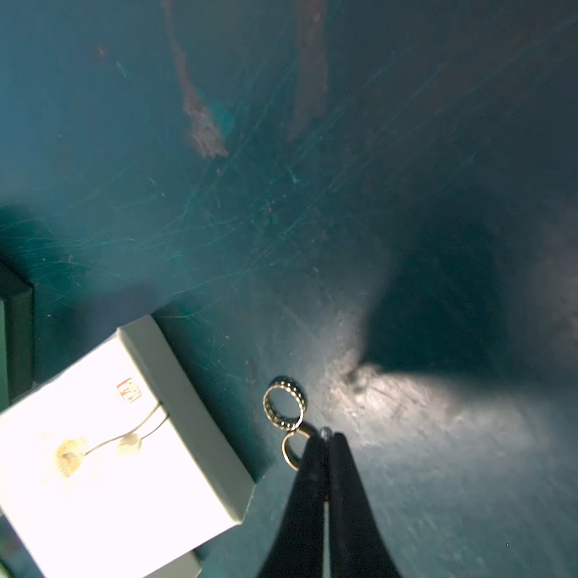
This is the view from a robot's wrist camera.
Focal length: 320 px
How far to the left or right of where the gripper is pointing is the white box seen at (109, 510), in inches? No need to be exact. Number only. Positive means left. 3
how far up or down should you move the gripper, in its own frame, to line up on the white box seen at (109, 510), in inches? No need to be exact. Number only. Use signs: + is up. -2
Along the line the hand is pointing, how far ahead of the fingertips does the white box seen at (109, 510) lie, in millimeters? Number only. 16
